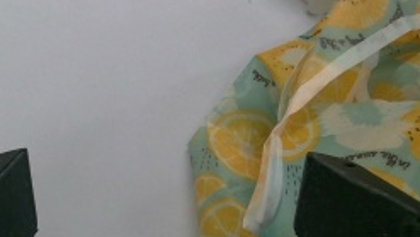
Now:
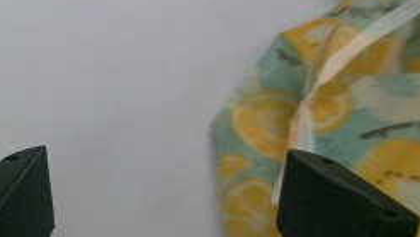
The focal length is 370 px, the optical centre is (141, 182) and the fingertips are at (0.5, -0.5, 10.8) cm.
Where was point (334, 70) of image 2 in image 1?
[304, 99]
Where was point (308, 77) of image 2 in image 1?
[282, 99]
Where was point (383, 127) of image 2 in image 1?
[348, 155]
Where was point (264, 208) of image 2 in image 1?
[237, 229]
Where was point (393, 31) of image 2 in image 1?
[361, 62]
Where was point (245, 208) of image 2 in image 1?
[220, 229]
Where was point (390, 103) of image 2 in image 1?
[355, 131]
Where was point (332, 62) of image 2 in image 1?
[303, 91]
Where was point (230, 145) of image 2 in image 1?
[206, 165]
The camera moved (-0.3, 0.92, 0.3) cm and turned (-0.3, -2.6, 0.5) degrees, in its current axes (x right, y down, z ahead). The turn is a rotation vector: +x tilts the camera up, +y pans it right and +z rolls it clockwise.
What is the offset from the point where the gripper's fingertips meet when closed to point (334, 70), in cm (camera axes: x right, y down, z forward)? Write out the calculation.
Match in image 1: (304, 99)
Lens distortion: small
Without the rotation = (304, 99) rotated by (0.3, 2.6, -0.5) degrees = (324, 94)
Shift in y = 94 - 70 = 24 px
Pixels from centre = 94 - 182 = -88 px
Depth = (focal length × move down - pixels from centre × move ahead) / shift = (370 × 0.92 - (-88) × 0.3) / 24 = (340.4 - (-26.4)) / 24 = 366.8 / 24 = 15.3 cm
Right of the camera = (x - centre x) × depth / focal length = (334 - 141) × 15.3 / 370 = 8.0 cm
Down from the camera = (y - centre y) × depth / focal length = (70 - 182) × 15.3 / 370 = -4.6 cm
From the fingertips = (right, down, depth) - fingertips = (8.0, -4.6, 15.3) - (0.5, -0.5, 10.8) = (7.5, -4.1, 4.5) cm
Between the fingers? no
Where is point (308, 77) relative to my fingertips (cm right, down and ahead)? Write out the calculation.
Match in image 1: (282, 99)
Lens distortion: small
Without the rotation = (282, 99) rotated by (0.3, 2.6, -0.5) degrees = (301, 94)
Shift in y = 94 - 77 = 17 px
Pixels from centre = 94 - 182 = -88 px
Depth = (focal length × move down - pixels from centre × move ahead) / shift = (370 × 0.92 - (-88) × 0.3) / 17 = (340.4 - (-26.4)) / 17 = 366.8 / 17 = 21.6 cm
Right of the camera = (x - centre x) × depth / focal length = (308 - 141) × 21.6 / 370 = 9.7 cm
Down from the camera = (y - centre y) × depth / focal length = (77 - 182) × 21.6 / 370 = -6.1 cm
From the fingertips = (right, down, depth) - fingertips = (9.7, -6.1, 21.6) - (0.5, -0.5, 10.8) = (9.2, -5.6, 10.8) cm
Between the fingers? no
